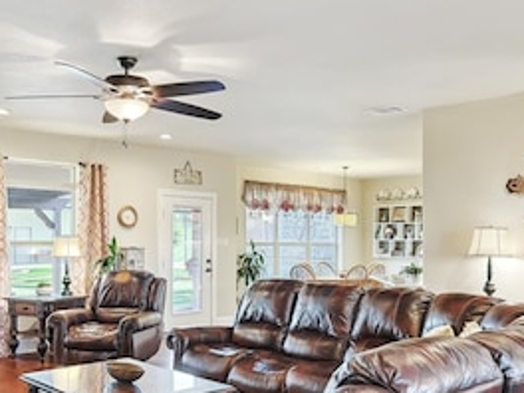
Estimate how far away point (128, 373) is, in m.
3.520
